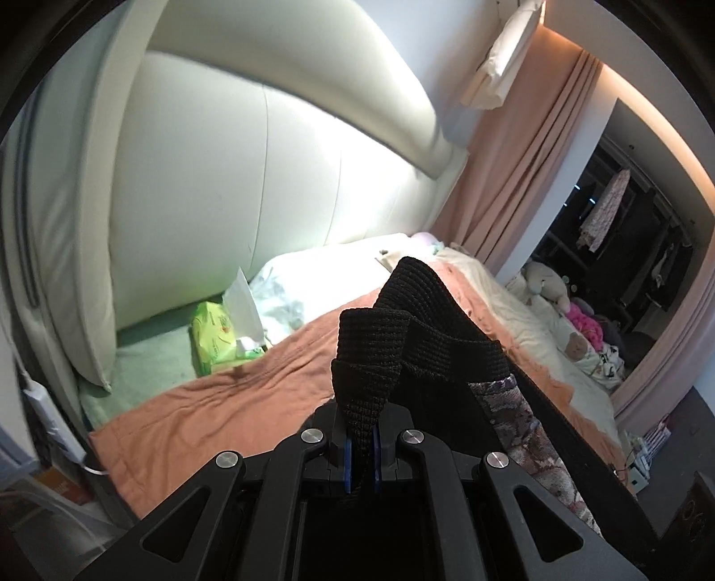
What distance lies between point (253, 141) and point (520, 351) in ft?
3.475

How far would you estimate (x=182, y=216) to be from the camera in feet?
0.913

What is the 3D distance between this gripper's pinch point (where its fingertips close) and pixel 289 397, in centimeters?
29.2

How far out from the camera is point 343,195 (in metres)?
0.583

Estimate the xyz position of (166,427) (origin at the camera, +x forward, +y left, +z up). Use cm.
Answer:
(25.3, 23.5, -14.3)

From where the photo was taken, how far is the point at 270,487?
0.184 feet

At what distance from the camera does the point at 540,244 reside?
2028 millimetres

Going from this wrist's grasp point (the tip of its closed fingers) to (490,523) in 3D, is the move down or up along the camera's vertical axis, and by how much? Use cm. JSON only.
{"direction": "down", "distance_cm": 1.9}

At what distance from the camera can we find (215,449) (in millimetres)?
274

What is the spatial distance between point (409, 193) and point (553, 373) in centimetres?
95.4

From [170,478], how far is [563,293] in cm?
195.3

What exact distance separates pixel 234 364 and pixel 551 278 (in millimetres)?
1794

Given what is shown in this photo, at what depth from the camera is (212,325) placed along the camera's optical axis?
36.4 cm

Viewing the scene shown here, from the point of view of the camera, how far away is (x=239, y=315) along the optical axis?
0.364m

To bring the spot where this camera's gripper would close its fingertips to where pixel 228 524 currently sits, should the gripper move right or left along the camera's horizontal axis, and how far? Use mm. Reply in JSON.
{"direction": "left", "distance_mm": 31}

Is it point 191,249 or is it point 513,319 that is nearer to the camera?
point 191,249

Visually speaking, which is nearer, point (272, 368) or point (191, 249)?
point (191, 249)

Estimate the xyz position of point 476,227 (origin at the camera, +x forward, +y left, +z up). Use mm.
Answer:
(1449, -687, 478)

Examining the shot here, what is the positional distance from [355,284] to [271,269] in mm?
165

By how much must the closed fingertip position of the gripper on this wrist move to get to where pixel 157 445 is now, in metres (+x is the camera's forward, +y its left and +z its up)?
(0.097, 0.235, -0.124)

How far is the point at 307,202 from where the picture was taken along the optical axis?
1.585 ft

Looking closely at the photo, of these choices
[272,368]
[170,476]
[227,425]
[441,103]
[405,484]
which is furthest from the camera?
[441,103]

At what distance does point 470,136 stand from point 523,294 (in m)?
1.017

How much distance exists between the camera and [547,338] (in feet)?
3.675

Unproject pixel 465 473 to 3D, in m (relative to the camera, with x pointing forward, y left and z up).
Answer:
(0.065, -0.031, -0.047)

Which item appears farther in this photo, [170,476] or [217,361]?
[217,361]

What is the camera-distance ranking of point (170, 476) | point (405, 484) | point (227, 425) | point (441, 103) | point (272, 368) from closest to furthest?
1. point (405, 484)
2. point (170, 476)
3. point (227, 425)
4. point (272, 368)
5. point (441, 103)
